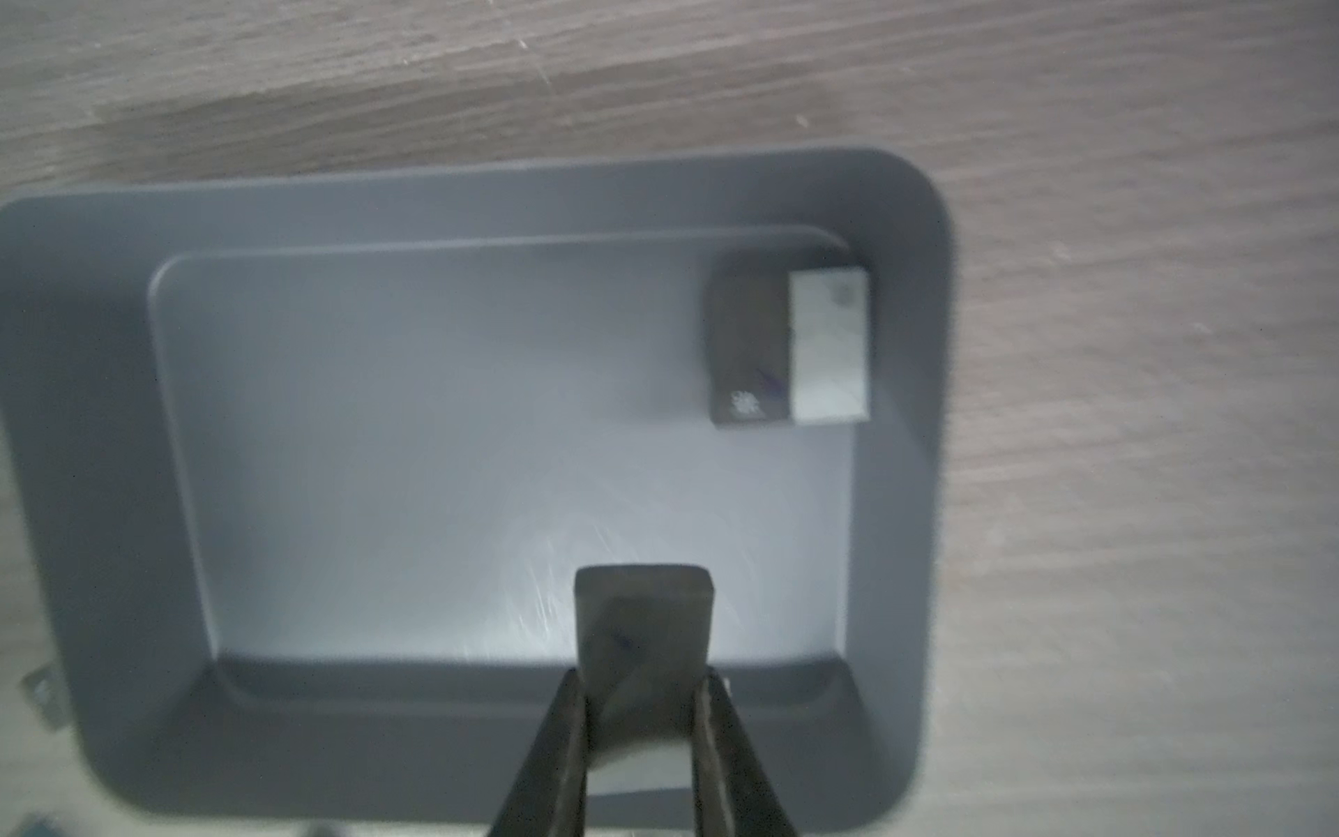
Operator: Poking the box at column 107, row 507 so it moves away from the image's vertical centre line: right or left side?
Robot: right
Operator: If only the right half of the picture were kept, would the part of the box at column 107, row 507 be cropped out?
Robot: yes
